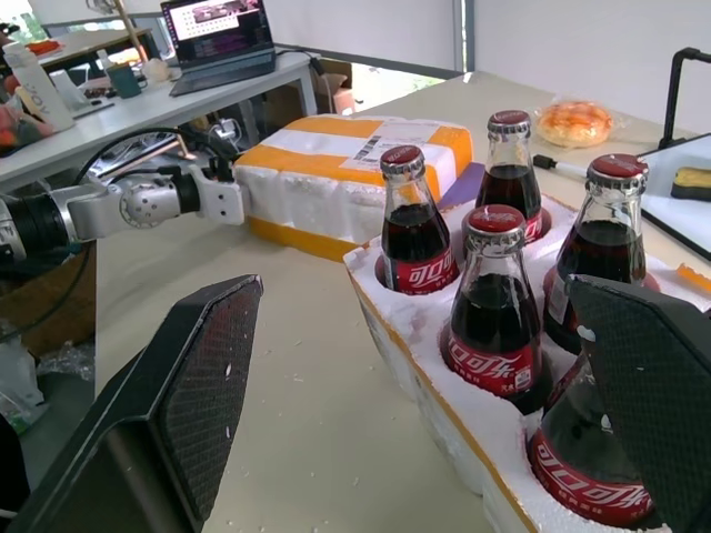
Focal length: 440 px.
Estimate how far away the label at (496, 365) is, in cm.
22.0
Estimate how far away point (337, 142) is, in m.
0.491
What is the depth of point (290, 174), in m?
0.448
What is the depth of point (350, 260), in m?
0.320
